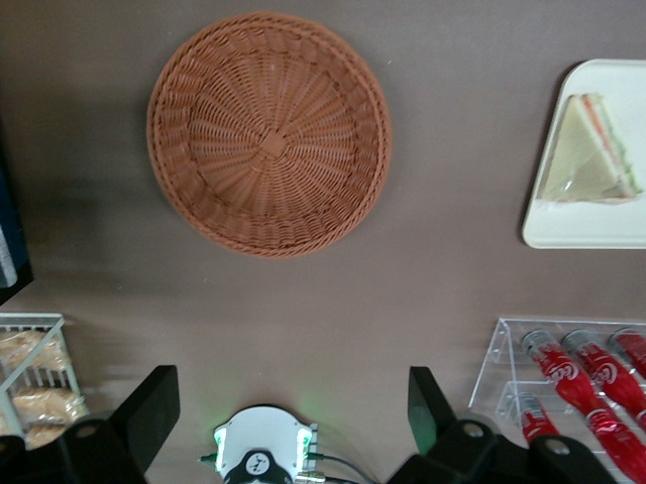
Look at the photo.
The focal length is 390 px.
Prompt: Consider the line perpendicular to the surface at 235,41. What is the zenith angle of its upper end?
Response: 57 degrees.

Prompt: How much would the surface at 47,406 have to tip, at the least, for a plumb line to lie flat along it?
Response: 82 degrees.

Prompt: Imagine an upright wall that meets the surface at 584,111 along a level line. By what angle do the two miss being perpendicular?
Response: 6 degrees.

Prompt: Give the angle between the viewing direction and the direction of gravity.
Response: 26 degrees.

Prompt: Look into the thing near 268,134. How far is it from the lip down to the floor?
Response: 45 millimeters.

